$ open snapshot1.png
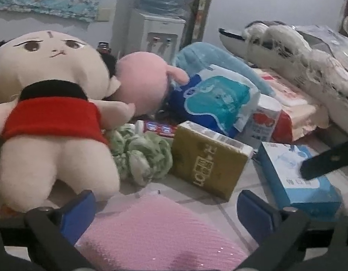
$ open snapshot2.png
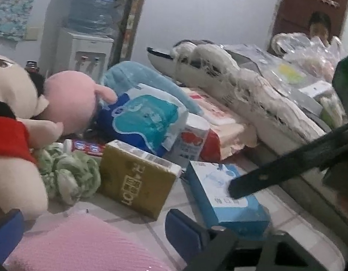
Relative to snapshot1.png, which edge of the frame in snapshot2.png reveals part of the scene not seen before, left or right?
right
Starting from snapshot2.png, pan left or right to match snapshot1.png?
left
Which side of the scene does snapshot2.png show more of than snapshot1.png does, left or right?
right
